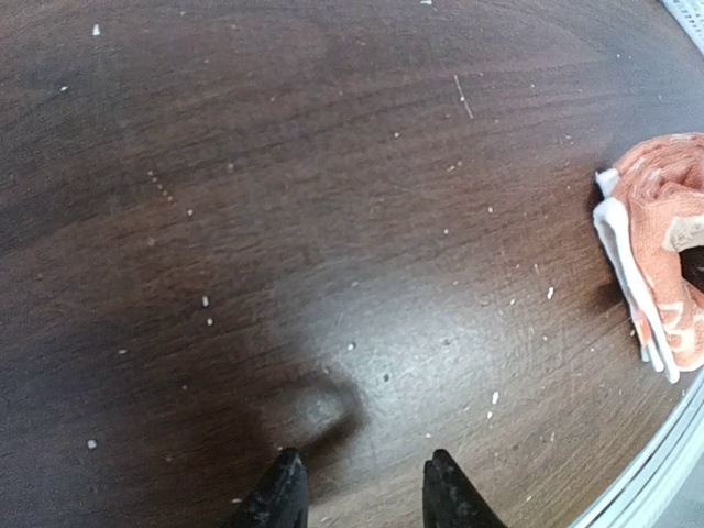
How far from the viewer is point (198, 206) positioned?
94 millimetres

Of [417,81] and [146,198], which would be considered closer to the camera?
[146,198]

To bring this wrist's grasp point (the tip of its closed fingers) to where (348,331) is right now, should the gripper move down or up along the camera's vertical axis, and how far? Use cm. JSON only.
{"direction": "up", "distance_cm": 3.6}

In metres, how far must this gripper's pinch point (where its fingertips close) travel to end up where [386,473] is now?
0.031

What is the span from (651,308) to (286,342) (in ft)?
0.598

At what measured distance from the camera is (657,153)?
0.143 metres

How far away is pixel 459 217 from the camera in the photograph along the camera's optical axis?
0.126m

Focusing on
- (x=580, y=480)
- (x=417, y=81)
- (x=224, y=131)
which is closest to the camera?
(x=224, y=131)

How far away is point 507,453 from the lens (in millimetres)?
140

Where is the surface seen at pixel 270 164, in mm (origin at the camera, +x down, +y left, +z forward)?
(-32, 26, 101)

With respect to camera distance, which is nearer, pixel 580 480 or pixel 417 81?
pixel 417 81

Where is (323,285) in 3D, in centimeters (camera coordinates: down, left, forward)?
(0.3, 1.1, 10.9)

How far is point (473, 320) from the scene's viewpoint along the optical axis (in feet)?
0.424

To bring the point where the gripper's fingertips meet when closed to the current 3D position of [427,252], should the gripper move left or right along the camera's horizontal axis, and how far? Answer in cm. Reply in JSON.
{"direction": "right", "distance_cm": 2.1}

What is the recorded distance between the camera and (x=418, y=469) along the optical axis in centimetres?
12.3

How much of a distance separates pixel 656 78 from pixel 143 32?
0.334m

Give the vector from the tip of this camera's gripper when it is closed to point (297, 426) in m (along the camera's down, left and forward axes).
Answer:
(-0.007, 0.021, 0.013)

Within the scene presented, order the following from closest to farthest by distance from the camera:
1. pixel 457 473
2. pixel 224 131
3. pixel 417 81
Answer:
pixel 457 473 < pixel 224 131 < pixel 417 81

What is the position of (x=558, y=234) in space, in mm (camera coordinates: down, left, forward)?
(-18, -86, 147)

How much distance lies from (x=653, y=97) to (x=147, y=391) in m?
0.343

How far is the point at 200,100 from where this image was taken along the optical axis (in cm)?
9.3

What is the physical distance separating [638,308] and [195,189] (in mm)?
212

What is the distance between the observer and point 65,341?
0.263ft

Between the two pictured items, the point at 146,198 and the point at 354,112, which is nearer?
the point at 146,198

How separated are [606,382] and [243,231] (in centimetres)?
19.4

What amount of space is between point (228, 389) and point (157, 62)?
0.328ft

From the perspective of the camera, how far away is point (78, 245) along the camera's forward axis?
0.082m
